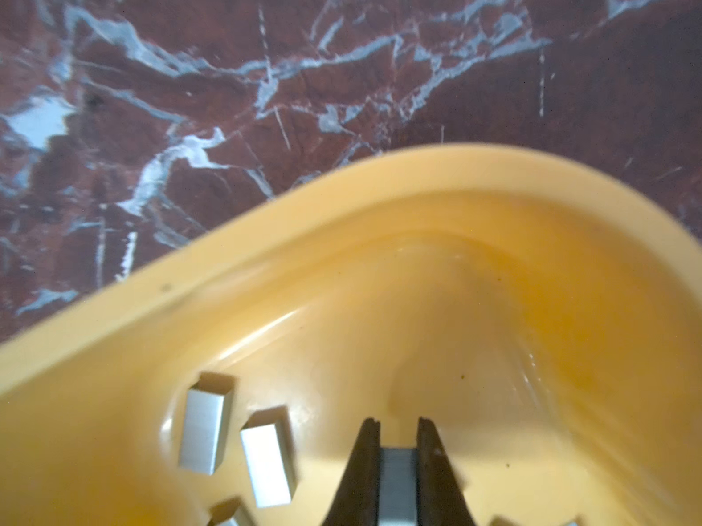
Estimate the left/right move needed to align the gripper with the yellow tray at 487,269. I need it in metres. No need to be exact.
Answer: right: 0.03 m
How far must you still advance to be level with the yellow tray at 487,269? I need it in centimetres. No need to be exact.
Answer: about 3 cm
